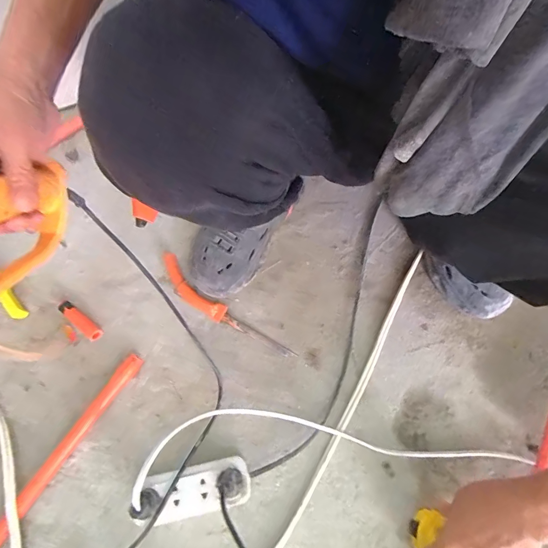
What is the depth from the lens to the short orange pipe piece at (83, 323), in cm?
56.6
